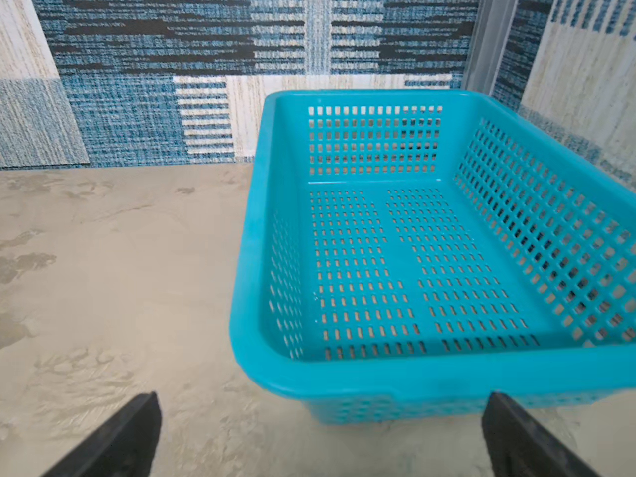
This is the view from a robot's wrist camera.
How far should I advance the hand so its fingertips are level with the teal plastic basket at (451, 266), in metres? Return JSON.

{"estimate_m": 0.207}

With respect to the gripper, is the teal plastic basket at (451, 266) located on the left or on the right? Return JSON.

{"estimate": "right"}

